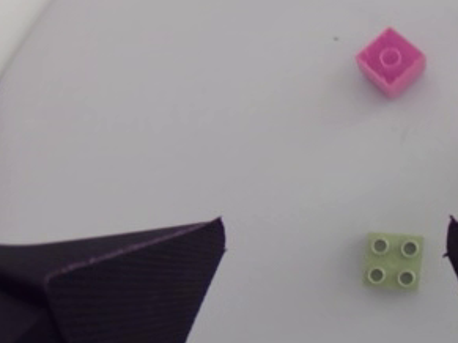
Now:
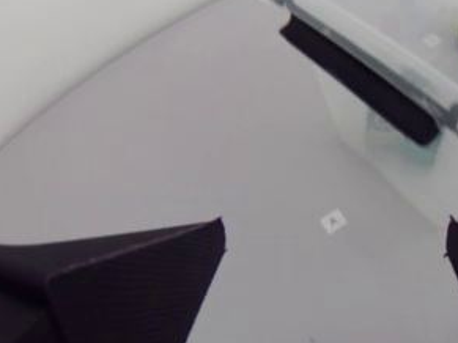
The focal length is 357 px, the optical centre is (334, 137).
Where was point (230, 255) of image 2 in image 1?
[246, 1]
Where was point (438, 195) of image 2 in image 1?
out of view
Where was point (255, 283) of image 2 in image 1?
[273, 13]
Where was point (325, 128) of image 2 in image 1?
out of view
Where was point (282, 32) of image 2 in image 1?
out of view
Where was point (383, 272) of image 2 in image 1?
out of view
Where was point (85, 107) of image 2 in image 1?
out of view
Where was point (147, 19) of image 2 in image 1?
out of view
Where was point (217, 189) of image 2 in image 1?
out of view
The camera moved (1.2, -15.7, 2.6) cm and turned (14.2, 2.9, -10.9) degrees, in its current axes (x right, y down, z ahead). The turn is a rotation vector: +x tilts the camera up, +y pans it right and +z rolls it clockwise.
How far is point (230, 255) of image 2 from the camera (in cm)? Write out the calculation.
Same point in image 1: (246, 1)
Lens distortion: too large to triangulate
Depth by eye ≈ 27.9 cm
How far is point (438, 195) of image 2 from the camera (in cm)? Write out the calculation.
Same point in image 1: out of view, so can't triangulate
Depth by eye ≈ 28.2 cm
